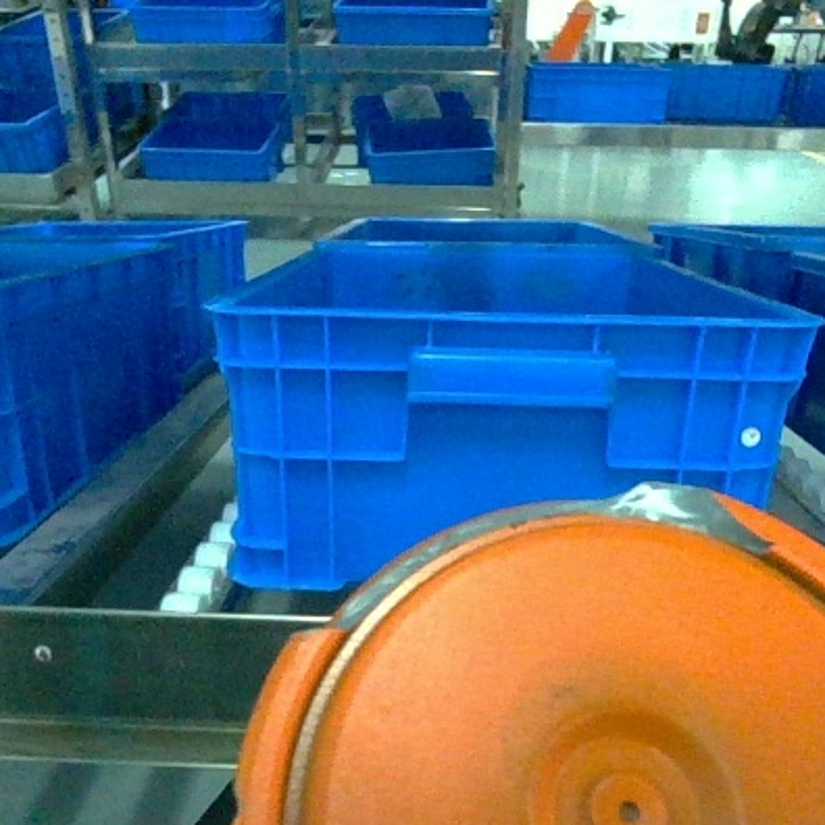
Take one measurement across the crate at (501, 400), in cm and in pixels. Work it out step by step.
True span ≈ 30.0 cm
Edges: (233, 424), (800, 375)
Apparent span = √((800 - 233)² + (424 - 375)²) = 569 px
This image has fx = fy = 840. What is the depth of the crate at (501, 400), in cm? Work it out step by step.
Distance = focal length · true span / apparent span = 840 · 30.0 / 569 = 44.3 cm
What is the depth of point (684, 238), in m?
1.074
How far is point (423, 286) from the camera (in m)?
0.824
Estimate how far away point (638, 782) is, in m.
0.076
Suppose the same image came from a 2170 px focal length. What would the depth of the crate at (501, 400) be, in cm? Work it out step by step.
Distance = focal length · true span / apparent span = 2170 · 30.0 / 569 = 114.4 cm
